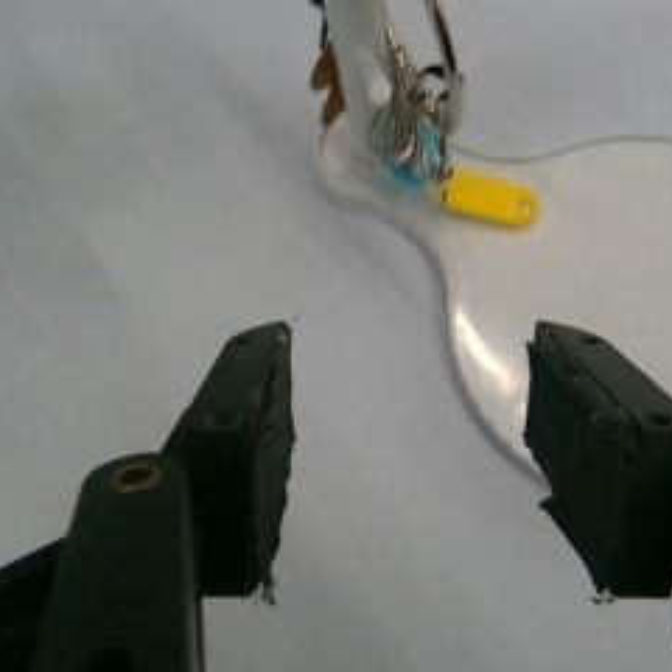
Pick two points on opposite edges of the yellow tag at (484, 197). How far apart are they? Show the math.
Real span ≈ 4.3 cm
Opposite edges: (445, 186), (536, 212)
Span in the image = √((536 - 445)² + (212 - 186)²) = 95 px
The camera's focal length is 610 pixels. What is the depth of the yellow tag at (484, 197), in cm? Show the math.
Depth = focal length · real span / span in the image = 610 · 4.3 / 95 = 27.6 cm
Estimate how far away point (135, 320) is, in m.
0.296
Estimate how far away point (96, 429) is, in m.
0.282
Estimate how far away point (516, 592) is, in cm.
24.0
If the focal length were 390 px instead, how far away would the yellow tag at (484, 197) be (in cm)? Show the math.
Depth = focal length · real span / span in the image = 390 · 4.3 / 95 = 17.7 cm
